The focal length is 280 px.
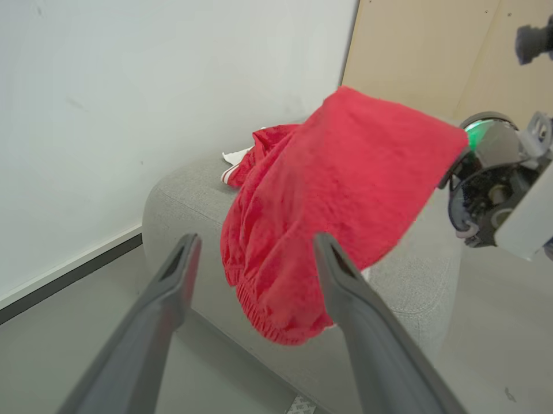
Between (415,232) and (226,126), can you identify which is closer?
(415,232)

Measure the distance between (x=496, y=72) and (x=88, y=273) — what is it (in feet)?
5.144

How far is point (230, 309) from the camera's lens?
1.480 ft

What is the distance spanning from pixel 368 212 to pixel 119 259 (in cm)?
82.9

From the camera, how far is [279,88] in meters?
1.166

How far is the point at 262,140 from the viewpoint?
470 millimetres

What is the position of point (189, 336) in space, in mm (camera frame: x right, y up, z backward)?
(-201, -303, -624)

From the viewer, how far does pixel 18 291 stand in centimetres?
56.6

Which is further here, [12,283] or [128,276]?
[128,276]

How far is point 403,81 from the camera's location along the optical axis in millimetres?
1377

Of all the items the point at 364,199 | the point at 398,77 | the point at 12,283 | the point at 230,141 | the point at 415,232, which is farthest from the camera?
the point at 398,77

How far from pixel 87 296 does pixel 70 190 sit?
0.283 meters

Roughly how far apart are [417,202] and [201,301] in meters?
0.421

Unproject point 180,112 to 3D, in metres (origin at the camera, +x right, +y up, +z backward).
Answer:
(-0.274, 0.271, -0.794)

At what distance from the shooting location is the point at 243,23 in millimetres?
874

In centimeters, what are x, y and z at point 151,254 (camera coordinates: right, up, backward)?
(-25.1, -9.6, -54.3)

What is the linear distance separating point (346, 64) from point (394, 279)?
55.02 inches

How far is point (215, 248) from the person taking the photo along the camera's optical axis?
1.432ft

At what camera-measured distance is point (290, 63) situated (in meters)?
1.165

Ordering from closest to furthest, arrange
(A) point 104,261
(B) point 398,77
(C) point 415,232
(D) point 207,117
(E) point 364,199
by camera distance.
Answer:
(E) point 364,199
(C) point 415,232
(A) point 104,261
(D) point 207,117
(B) point 398,77

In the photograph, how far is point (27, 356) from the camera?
522mm

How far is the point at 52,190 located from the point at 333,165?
25.72 inches

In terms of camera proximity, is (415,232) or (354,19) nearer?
(415,232)
